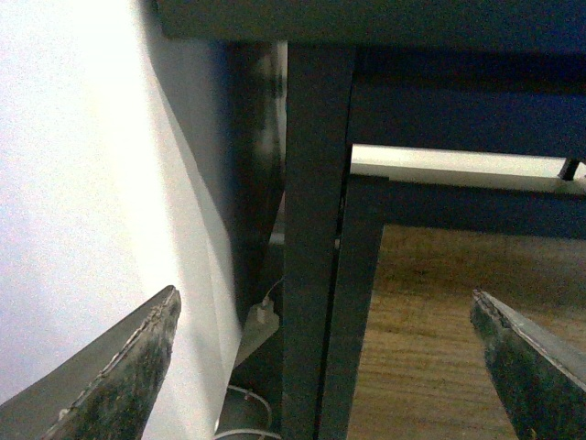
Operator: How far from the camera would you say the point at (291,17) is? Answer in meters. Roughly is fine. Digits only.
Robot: 0.17
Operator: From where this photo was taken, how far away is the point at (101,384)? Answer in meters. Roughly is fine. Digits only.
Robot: 0.07
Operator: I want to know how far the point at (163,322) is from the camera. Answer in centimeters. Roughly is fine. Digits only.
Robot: 9
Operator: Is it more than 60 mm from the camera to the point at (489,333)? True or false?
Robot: true
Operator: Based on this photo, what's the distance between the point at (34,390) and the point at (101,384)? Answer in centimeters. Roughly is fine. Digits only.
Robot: 1
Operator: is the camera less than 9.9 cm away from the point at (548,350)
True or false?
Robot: true
